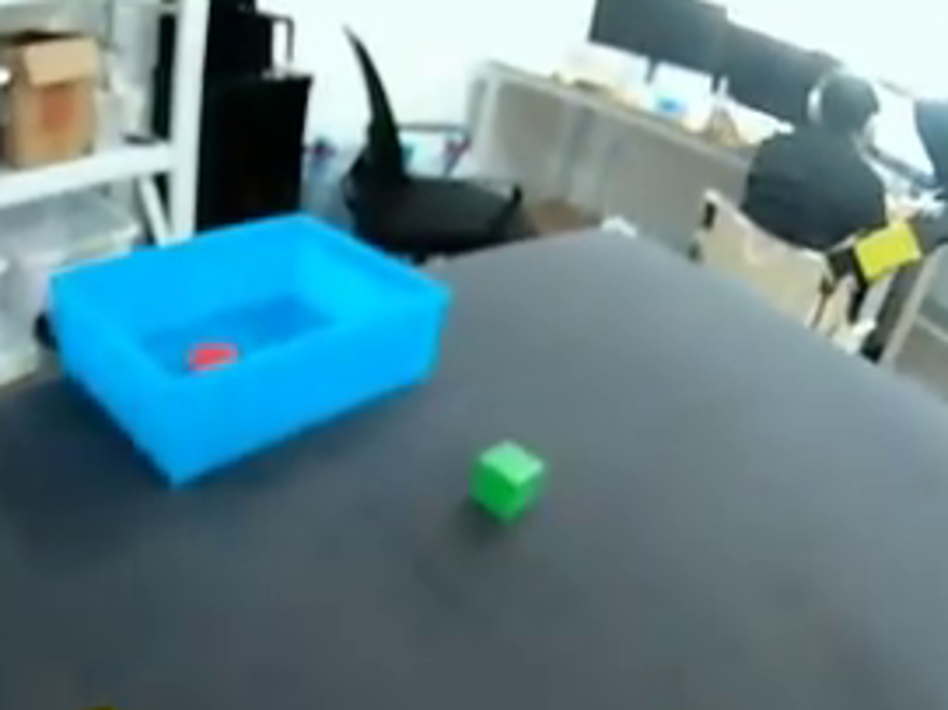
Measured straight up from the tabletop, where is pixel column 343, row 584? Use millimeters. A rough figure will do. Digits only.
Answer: 0
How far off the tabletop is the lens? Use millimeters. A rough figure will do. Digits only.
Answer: 286
